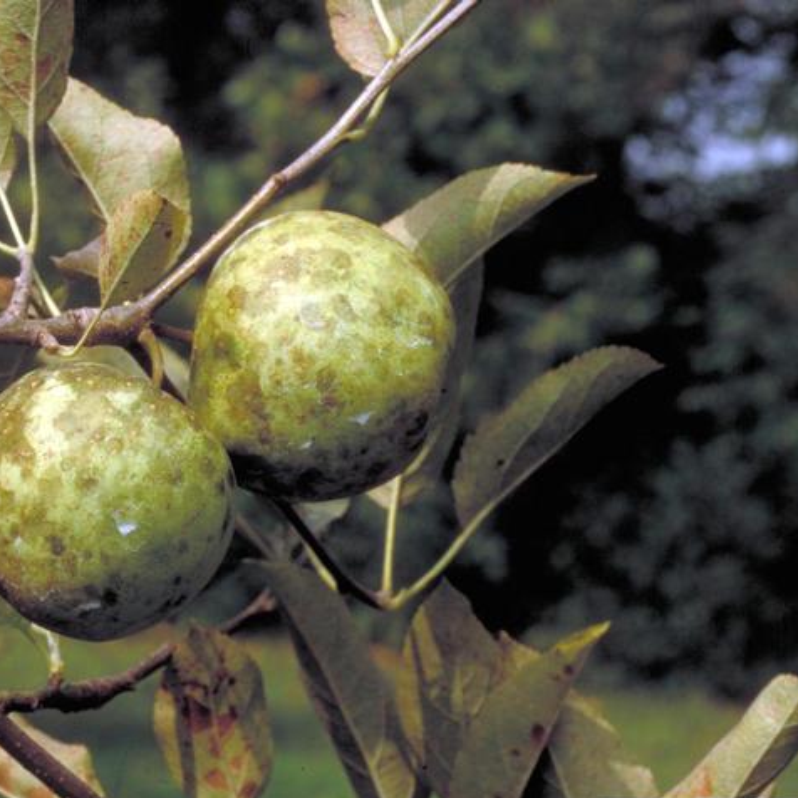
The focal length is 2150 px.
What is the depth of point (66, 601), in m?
0.462
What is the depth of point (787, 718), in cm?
55.5
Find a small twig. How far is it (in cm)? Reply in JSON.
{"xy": [118, 681], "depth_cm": 55.4}
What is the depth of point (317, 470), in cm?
48.1
